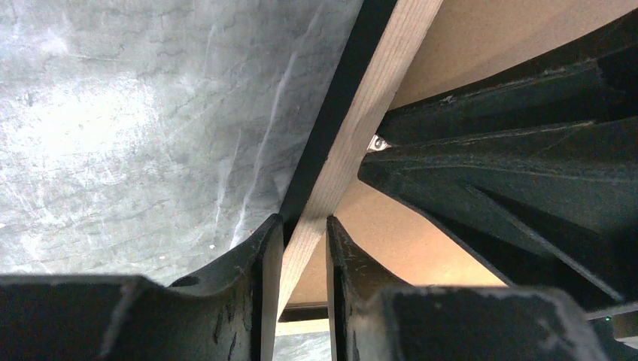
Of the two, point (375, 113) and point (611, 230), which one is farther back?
It's point (375, 113).
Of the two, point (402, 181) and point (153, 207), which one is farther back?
It's point (153, 207).
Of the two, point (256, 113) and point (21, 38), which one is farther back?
It's point (256, 113).
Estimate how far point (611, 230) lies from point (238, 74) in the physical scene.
Around 116 mm, point to point.
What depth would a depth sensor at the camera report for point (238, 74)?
Maybe 113 mm.
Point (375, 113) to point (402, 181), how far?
They're about 26 mm apart.
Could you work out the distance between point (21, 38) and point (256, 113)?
My estimate is 69 mm.
